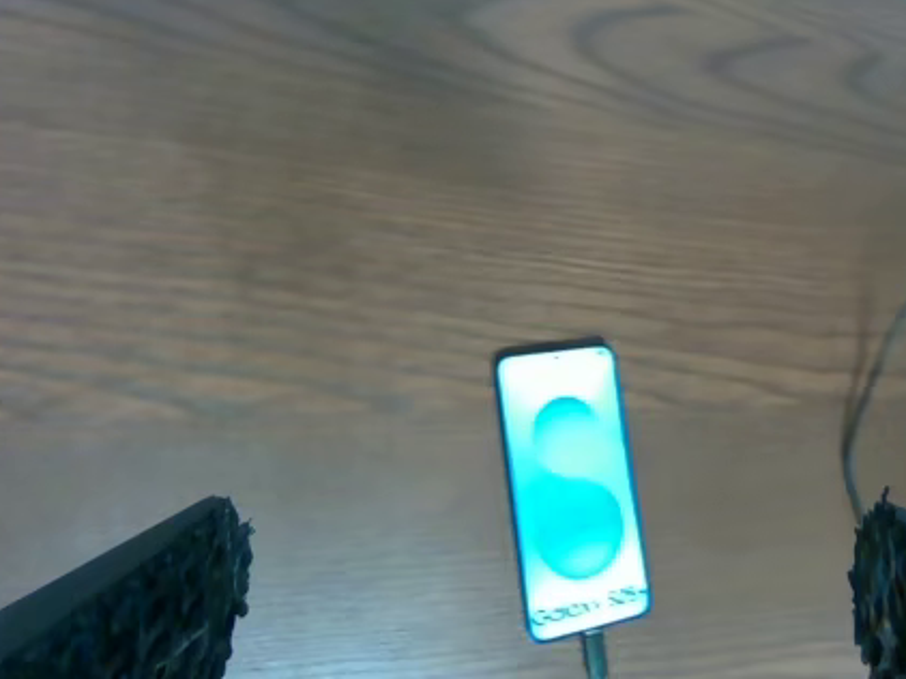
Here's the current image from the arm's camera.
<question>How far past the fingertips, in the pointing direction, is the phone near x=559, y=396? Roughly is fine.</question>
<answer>11 inches</answer>
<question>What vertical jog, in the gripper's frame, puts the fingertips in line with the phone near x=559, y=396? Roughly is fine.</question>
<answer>down 6 inches</answer>
